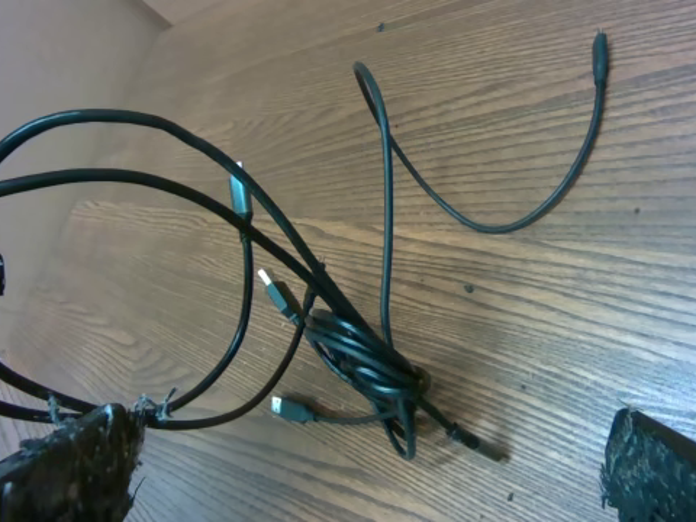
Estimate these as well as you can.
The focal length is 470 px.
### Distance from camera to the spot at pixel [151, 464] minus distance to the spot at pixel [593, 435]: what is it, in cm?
22.9 centimetres

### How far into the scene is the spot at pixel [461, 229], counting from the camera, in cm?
31.1 centimetres

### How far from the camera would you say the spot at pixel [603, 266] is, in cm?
24.2 centimetres

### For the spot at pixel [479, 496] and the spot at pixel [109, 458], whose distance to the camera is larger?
the spot at pixel [479, 496]

